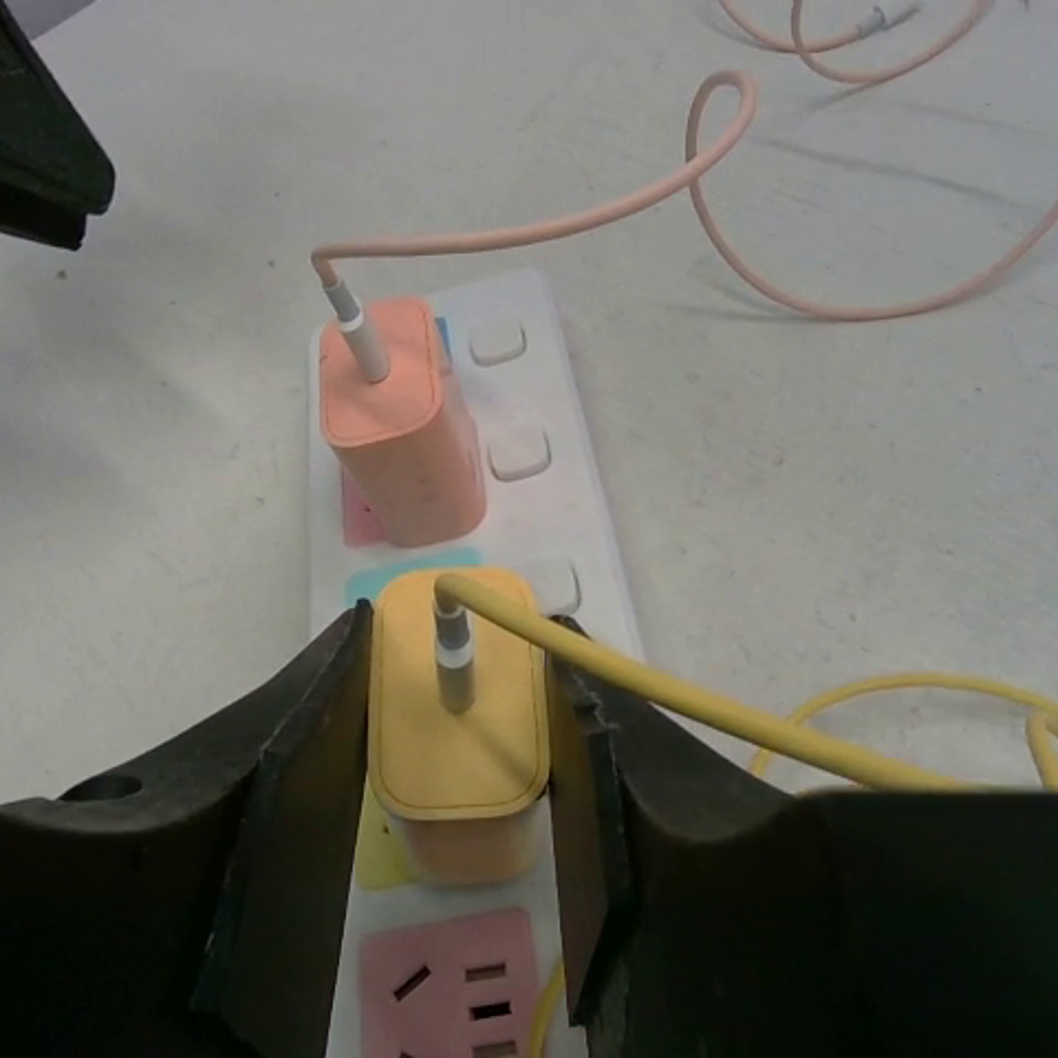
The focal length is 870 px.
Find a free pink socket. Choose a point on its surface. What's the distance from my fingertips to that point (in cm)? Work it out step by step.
Where the fingertips would meet: pixel (459, 638), depth: about 14.9 cm
Free pink socket: pixel (448, 990), depth: about 16.5 cm
Ahead = object depth - fingertip depth = 16.5 - 14.9 = 1.6 cm
Right of the fingertips: about -0.3 cm
Down from the fingertips: about 7.0 cm
Straight-line distance = sqrt(ahead^2 + right^2 + down^2) = sqrt(1.6^2 + (-0.3)^2 + 7.0^2) = 7.2 cm
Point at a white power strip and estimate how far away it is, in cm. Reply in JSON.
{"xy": [547, 527], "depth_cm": 21.2}
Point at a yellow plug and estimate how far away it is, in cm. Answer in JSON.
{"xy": [459, 739], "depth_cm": 12.9}
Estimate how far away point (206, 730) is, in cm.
9.3
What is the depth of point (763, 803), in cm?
7.4
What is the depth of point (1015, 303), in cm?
25.3
